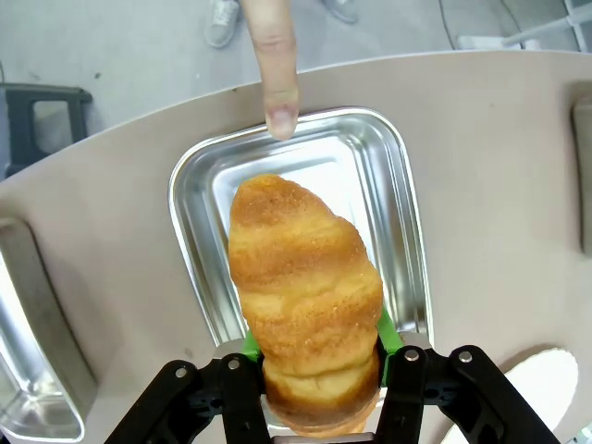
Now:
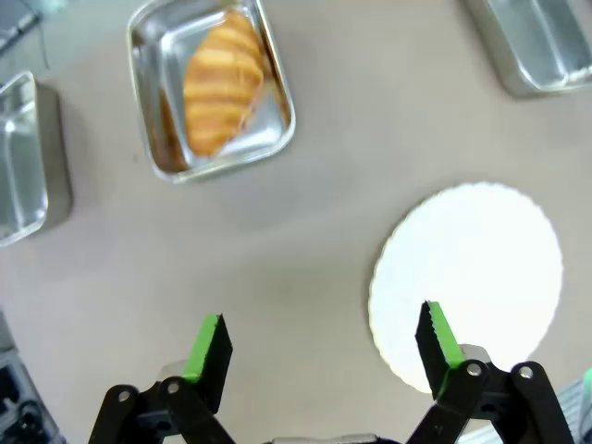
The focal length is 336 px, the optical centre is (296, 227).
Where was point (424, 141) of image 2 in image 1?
[509, 319]
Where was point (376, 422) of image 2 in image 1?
out of view
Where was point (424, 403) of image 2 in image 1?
out of view
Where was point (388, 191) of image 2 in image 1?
hidden
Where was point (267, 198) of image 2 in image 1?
hidden
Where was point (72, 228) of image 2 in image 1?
[102, 408]
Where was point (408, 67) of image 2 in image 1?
[516, 242]
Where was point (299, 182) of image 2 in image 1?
hidden
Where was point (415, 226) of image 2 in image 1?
hidden
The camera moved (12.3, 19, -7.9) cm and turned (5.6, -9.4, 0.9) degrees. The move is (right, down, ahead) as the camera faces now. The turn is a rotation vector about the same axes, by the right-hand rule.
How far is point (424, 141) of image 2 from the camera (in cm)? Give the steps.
In image 1: (509, 319)
Lens distortion: too large to triangulate
Depth by eye: about 29.9 cm
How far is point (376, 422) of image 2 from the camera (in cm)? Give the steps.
In image 1: out of view, so can't triangulate
Depth by eye: about 32.8 cm
